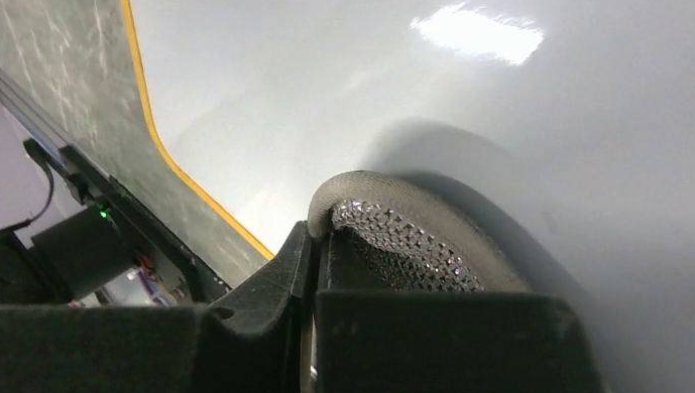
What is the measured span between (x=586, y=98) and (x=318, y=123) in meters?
0.077

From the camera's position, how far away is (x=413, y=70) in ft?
0.337

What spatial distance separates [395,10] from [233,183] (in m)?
0.125

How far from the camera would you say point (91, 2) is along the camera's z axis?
20.9 cm

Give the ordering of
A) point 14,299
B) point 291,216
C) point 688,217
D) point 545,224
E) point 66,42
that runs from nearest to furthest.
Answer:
point 688,217 → point 545,224 → point 291,216 → point 66,42 → point 14,299

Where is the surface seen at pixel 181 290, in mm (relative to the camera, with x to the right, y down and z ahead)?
(-125, 70, 329)

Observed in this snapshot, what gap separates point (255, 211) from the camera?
197 millimetres

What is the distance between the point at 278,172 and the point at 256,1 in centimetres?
6.4

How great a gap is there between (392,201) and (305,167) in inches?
1.93

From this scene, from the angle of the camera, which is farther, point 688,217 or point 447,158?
point 447,158

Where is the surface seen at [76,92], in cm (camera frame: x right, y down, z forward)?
(-19.2, -7.4, 30.1)

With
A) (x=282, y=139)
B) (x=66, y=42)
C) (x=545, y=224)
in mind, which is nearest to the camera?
(x=545, y=224)

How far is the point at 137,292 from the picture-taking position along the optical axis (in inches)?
17.55

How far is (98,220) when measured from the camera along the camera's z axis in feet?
1.123

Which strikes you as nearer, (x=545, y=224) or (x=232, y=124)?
(x=545, y=224)

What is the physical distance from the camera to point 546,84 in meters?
0.084

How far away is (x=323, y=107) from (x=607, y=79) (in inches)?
3.00

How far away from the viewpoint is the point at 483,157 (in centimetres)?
10.2

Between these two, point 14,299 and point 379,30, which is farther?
point 14,299

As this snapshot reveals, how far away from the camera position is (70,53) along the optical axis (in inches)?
10.54

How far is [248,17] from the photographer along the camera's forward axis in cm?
13.3

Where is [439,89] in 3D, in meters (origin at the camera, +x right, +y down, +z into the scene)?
(0.021, -0.025, 0.101)
